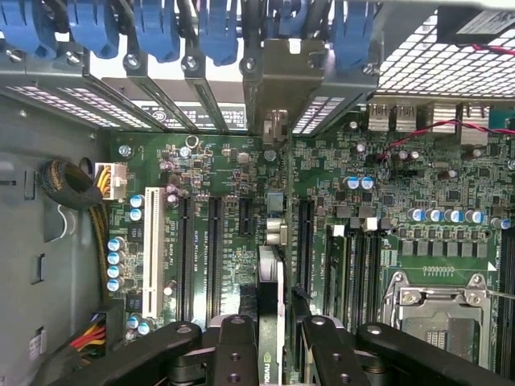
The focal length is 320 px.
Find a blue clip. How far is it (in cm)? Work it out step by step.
Pixel: (218, 27)
Edges: (199, 33), (236, 33)
Size in the image = 236 - 199 = 37 px
Real size ≈ 1.1 cm
Distance from the camera = focal length · real size / size in the image = 320 · 1.1 / 37 = 9.5 cm
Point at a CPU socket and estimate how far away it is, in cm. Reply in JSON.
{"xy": [439, 310], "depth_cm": 21.7}
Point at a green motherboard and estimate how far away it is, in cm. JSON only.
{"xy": [401, 186], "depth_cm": 21.8}
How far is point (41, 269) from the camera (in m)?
0.162
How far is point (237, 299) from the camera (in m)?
0.218
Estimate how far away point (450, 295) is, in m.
0.218
